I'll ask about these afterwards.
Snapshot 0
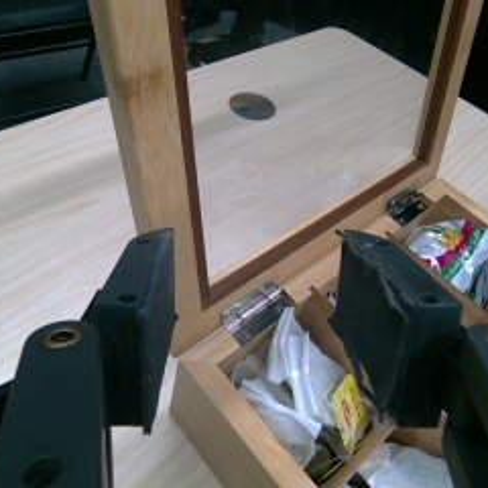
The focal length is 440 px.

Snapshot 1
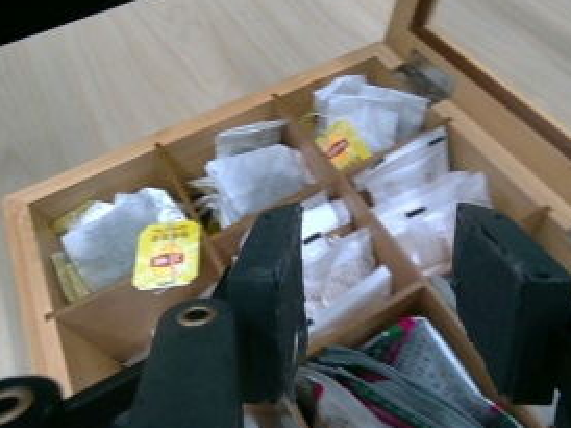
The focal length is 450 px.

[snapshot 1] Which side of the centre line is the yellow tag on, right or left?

left

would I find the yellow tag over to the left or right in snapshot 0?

right

